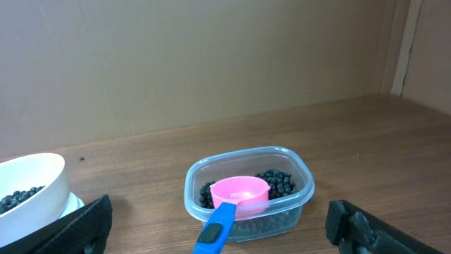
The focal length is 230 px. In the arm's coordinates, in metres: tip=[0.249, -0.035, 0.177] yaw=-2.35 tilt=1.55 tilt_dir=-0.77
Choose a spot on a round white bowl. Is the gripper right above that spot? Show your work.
Round white bowl: at (35, 170)
Going straight down, the gripper lands: below the picture
Error right in the picture ≈ -0.337 m
Error up in the picture ≈ 0.238 m
Picture right, in the arm's axes = (cos(yaw), sin(yaw)) = (cos(-2.35), sin(-2.35)) = (-0.703, -0.711)
Picture up, in the arm's axes = (-sin(yaw), cos(yaw)) = (0.711, -0.703)
Move = error right * picture right + error up * picture up = -0.337 * (-0.703, -0.711) + 0.238 * (0.711, -0.703) = (0.406, 0.072) m
Goal = tip + move = (0.249, -0.035) + (0.406, 0.072) = (0.655, 0.037) m
Length of the move = sqrt(0.406^2 + 0.072^2) = 0.412 m
Lined up (within 0.02 m)? 0.412 >= 0.02, so no
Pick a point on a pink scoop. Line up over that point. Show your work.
Pink scoop: at (240, 190)
Going straight down, the gripper lands: below the picture
Error right in the picture ≈ 0.003 m
Error up in the picture ≈ 0.169 m
Picture right, in the arm's axes = (cos(yaw), sin(yaw)) = (cos(-2.35), sin(-2.35)) = (-0.703, -0.711)
Picture up, in the arm's axes = (-sin(yaw), cos(yaw)) = (0.711, -0.703)
Move = error right * picture right + error up * picture up = 0.003 * (-0.703, -0.711) + 0.169 * (0.711, -0.703) = (0.118, -0.121) m
Goal = tip + move = (0.249, -0.035) + (0.118, -0.121) = (0.367, -0.156) m
Length of the move = sqrt(0.118^2 + (-0.121)^2) = 0.169 m
Lined up to begin with (within 0.02 m)? 0.169 >= 0.02, so no
